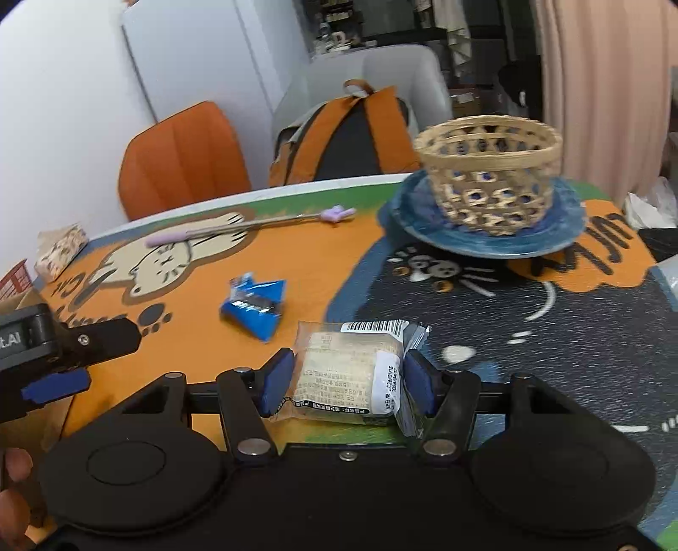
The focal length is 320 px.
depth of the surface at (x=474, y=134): 254mm
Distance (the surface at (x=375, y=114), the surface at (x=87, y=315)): 604mm
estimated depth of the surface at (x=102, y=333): 112mm
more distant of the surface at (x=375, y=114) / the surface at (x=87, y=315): the surface at (x=375, y=114)
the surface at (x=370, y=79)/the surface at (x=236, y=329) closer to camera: the surface at (x=236, y=329)
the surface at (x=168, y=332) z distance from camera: 246mm
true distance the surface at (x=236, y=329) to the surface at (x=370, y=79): 675mm
